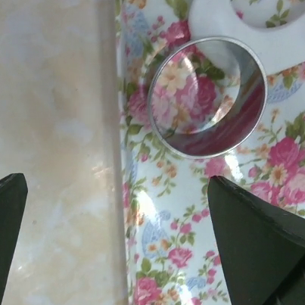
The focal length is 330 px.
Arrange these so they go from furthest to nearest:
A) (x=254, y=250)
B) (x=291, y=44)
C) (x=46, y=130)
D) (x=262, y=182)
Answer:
(x=262, y=182), (x=291, y=44), (x=46, y=130), (x=254, y=250)

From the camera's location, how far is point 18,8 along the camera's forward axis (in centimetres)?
18.5

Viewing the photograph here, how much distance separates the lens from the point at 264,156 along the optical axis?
259 mm

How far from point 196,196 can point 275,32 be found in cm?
12.6

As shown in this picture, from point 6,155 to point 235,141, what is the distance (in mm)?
148

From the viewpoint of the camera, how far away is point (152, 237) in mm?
253

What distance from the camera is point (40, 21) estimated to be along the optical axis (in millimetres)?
190

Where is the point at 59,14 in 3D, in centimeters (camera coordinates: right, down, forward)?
(-5.7, -8.5, 19.2)

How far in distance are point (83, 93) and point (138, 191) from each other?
0.264 feet

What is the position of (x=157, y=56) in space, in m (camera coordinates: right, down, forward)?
(0.003, -0.063, 0.215)

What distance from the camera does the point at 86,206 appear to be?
233 millimetres

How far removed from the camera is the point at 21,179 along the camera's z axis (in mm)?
141

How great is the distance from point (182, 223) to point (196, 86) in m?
0.103

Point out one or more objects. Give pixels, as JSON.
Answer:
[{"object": "small clear glass bowl", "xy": [206, 97]}]

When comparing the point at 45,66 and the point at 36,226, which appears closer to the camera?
the point at 45,66

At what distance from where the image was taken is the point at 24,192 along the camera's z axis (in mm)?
145

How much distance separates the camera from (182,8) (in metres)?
0.210

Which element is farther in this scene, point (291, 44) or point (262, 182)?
point (262, 182)
